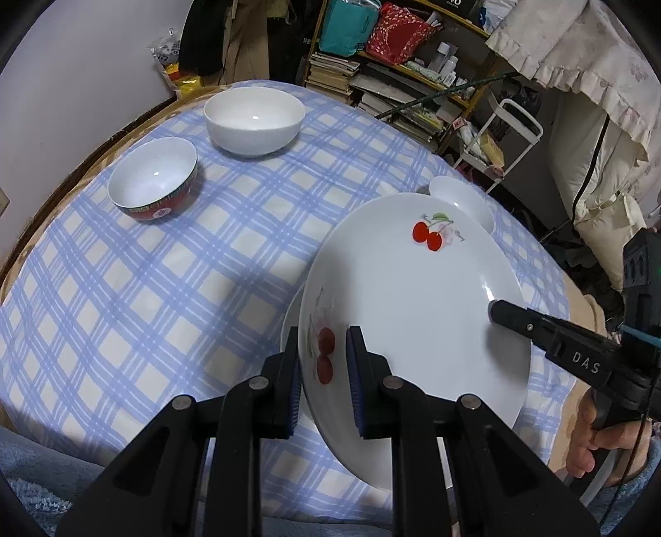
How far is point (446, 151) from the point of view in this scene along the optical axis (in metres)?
1.04

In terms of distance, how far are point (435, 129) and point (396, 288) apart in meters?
1.02

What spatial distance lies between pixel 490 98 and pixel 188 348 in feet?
3.61

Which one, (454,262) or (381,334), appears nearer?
(381,334)

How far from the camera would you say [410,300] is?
6.52 inches

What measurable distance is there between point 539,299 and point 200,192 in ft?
1.79

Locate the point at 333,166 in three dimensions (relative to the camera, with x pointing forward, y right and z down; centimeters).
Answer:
(33.8, 1.0, -14.4)

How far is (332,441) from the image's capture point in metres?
0.09

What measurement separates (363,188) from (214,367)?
10.91 inches

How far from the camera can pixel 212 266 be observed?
23.9cm

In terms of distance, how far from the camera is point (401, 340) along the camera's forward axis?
0.15 metres

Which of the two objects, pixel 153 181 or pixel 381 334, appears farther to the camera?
pixel 153 181

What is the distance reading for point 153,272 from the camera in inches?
8.58

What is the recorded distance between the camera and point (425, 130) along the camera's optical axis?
3.093ft

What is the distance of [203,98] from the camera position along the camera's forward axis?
392 mm

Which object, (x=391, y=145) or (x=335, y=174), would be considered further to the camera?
(x=391, y=145)

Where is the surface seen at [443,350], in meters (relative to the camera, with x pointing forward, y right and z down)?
(0.161, 0.083, 0.058)

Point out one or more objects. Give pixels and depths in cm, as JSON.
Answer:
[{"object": "plain white bowl", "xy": [254, 120], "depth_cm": 32.2}, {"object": "blue-checked tablecloth", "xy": [165, 289], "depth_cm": 21.6}, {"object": "large white cherry-printed plate", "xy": [413, 298], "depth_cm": 16.7}, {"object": "red-banded bowl", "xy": [153, 180], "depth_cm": 25.1}]
